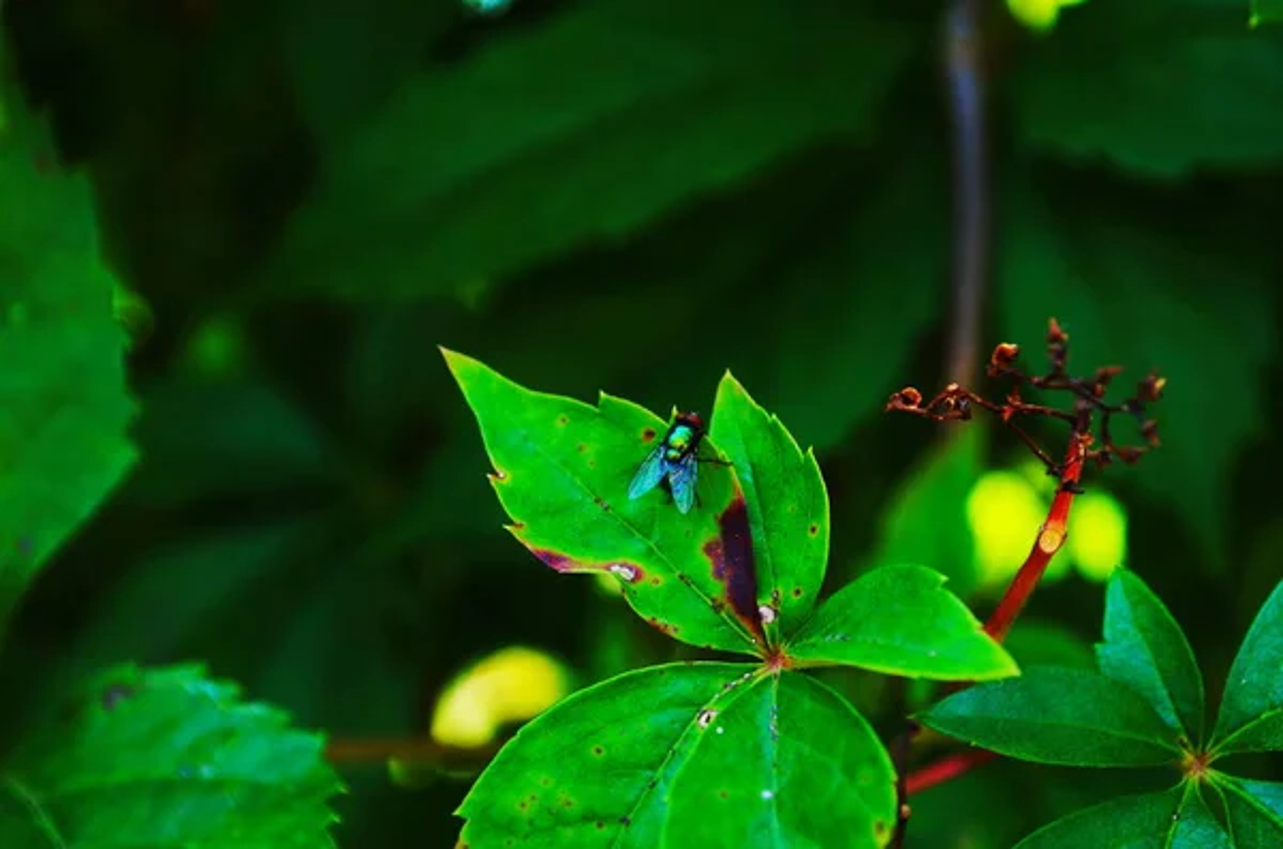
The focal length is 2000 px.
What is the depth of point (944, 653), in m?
0.168
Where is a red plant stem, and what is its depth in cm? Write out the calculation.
Position in the image: (1042, 544)
Opposite edges: (997, 640), (1087, 439)
Span in the image = sqrt((1087 - 997)^2 + (640 - 439)^2) = 220 px
Real span ≈ 1.9 cm
Depth = focal length * real span / span in the image = 2000 * 1.9 / 220 = 17.3 cm
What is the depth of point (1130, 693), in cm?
18.5
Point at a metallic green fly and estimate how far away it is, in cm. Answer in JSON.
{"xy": [674, 462], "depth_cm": 18.5}
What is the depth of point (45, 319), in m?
0.263
